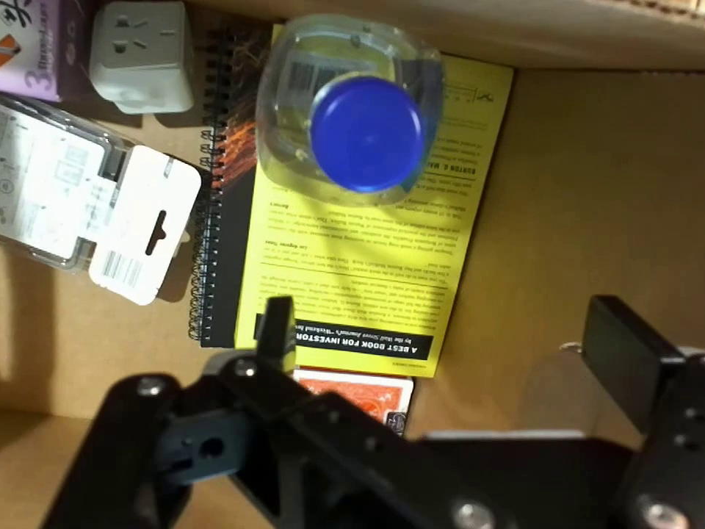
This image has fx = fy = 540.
i need the depth for the yellow book at pixel (354, 278)
A. 35 centimetres
B. 24 centimetres
-> A.
i need the depth for the blue cap at pixel (368, 135)
A. 14 centimetres
B. 23 centimetres
C. 37 centimetres
D. 8 centimetres
-> A.
i need the depth for the purple carton at pixel (1, 45)
A. 122 centimetres
B. 26 centimetres
C. 262 centimetres
D. 57 centimetres
-> B.
i need the depth for the red card deck at pixel (361, 389)
A. 83 centimetres
B. 41 centimetres
C. 20 centimetres
-> B.
